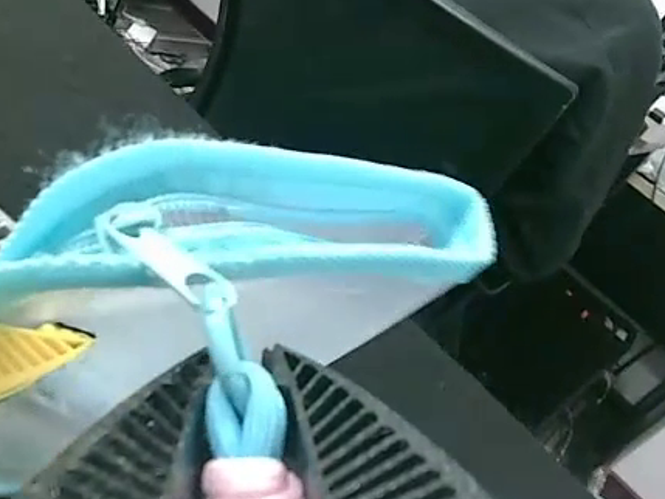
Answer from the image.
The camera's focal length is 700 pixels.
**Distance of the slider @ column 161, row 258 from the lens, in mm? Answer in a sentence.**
The range from the camera to the slider @ column 161, row 258 is 144 millimetres.

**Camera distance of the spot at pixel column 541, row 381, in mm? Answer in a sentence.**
The distance between the lens and the spot at pixel column 541, row 381 is 1456 millimetres.

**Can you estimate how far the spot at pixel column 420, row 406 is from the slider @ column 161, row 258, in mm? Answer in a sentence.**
A straight line from the slider @ column 161, row 258 to the spot at pixel column 420, row 406 would be 314 millimetres long.

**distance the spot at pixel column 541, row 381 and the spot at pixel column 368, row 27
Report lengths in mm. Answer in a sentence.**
The estimated distance from the spot at pixel column 368, row 27 to the spot at pixel column 541, row 381 is 989 millimetres.

